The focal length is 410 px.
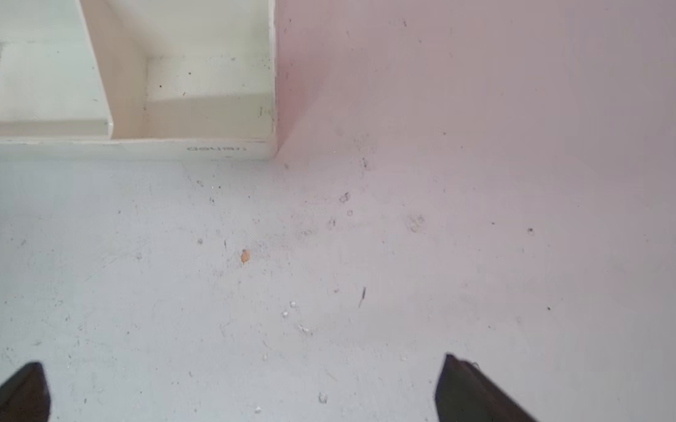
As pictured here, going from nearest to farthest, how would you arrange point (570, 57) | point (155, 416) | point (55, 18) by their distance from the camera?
point (55, 18) → point (155, 416) → point (570, 57)

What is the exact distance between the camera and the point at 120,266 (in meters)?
0.222

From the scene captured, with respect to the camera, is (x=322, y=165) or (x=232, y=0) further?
(x=322, y=165)

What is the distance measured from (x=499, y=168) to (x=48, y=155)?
260 millimetres

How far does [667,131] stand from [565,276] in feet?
0.326

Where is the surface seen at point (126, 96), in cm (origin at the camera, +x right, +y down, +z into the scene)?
(-11.3, -5.7, 19.8)

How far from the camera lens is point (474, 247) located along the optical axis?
0.251 m

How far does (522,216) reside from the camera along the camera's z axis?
256 millimetres

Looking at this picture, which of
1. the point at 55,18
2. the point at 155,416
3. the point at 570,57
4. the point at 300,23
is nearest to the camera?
the point at 55,18

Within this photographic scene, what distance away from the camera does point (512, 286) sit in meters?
0.252

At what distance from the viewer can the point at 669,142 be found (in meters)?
0.272

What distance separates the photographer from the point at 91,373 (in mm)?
217

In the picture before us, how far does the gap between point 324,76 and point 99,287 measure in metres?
0.175

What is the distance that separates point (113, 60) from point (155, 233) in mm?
94

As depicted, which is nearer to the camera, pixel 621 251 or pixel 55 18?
pixel 55 18

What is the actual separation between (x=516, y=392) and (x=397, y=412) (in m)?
0.061

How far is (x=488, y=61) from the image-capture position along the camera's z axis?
263 mm

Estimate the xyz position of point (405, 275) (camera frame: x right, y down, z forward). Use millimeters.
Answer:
(33, 31, 244)

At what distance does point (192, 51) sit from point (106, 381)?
7.13 inches

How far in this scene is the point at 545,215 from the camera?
0.847 feet

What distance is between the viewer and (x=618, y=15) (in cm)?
27.7

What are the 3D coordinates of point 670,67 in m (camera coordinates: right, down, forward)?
(0.188, -0.081, 0.277)

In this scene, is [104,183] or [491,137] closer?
[104,183]
